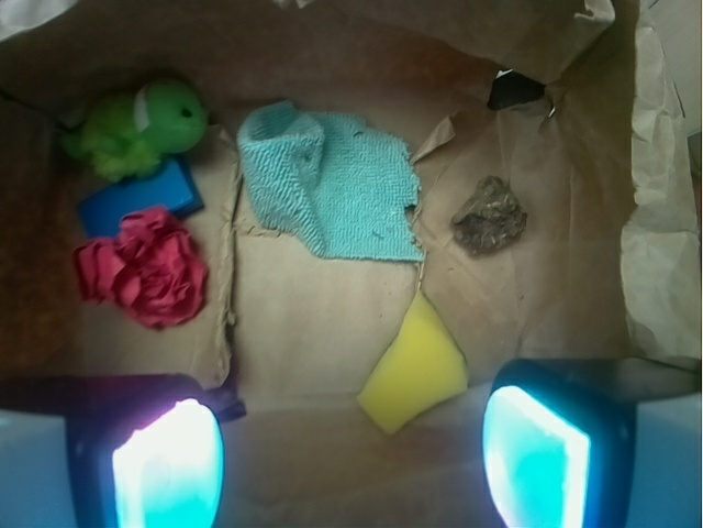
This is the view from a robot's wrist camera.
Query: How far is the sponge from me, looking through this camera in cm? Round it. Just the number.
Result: 17
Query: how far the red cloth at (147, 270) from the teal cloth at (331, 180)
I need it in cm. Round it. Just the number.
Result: 11
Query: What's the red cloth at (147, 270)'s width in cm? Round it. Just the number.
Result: 5
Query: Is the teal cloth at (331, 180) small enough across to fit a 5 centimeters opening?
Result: nope
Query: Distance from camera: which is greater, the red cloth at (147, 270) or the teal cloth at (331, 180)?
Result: teal cloth
